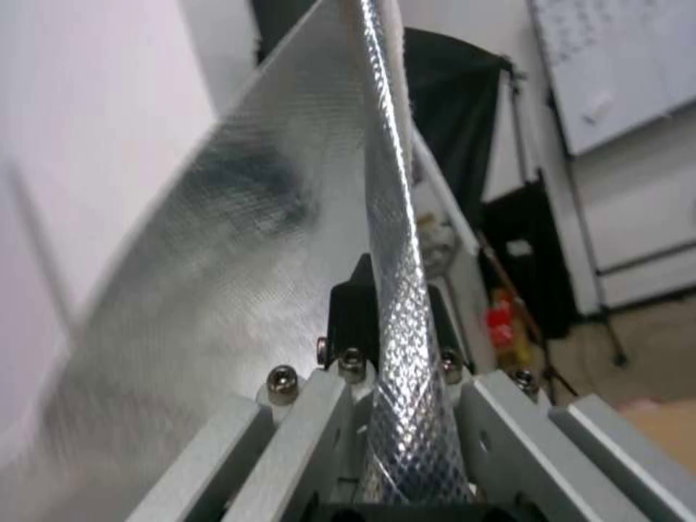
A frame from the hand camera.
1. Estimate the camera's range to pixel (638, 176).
Maybe 218.1 cm.
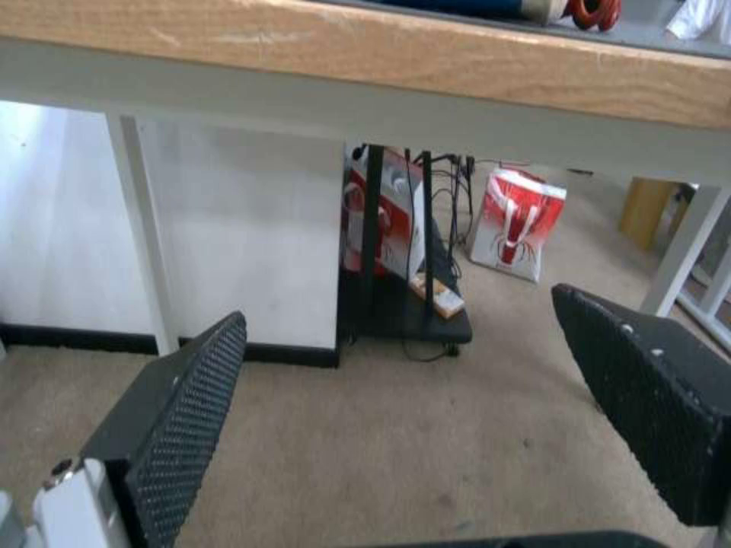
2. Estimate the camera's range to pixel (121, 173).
Maybe 72.6 cm.
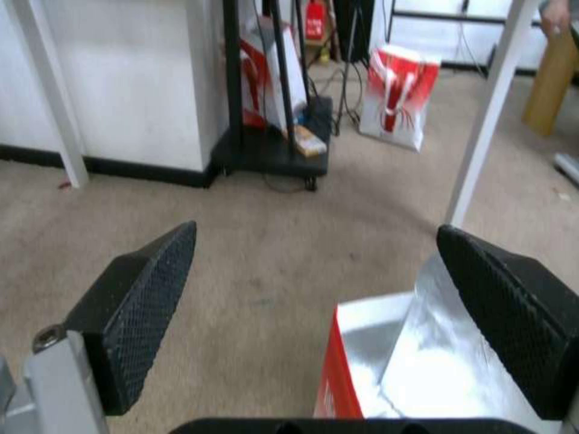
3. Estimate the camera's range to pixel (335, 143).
Maybe 133.2 cm.
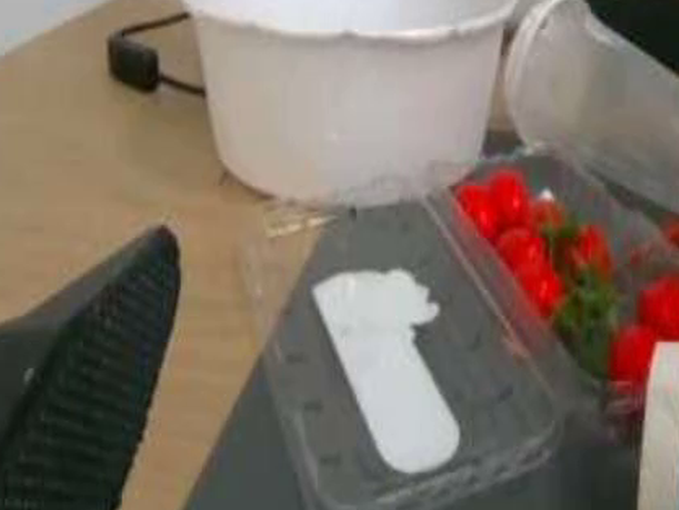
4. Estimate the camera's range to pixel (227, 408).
Maybe 34.2 cm.
